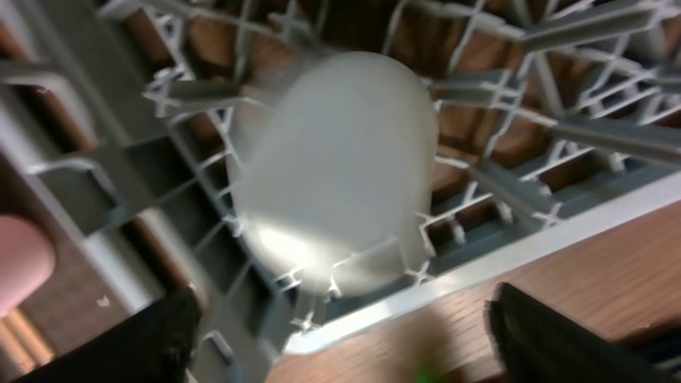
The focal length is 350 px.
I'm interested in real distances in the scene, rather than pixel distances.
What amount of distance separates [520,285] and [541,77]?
0.143 m

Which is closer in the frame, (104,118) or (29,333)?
(104,118)

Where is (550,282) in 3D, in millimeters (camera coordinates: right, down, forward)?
(151, 65, 242)

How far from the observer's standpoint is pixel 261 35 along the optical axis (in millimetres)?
192

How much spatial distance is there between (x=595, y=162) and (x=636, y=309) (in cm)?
12.4

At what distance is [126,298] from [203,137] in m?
0.107

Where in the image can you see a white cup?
(335, 176)

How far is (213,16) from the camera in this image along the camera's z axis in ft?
0.612

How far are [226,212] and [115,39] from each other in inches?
4.51

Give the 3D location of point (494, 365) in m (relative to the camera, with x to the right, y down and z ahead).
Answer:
(0.121, 0.136, 0.265)

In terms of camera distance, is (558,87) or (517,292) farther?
(558,87)

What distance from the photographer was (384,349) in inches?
10.39

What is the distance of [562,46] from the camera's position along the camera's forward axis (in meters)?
0.170

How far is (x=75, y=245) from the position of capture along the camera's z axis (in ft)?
0.805

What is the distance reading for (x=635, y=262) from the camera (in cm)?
23.5

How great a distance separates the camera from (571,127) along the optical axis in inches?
7.38

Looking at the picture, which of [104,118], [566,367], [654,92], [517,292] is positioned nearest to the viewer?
[566,367]

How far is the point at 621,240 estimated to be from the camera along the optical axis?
0.756 feet
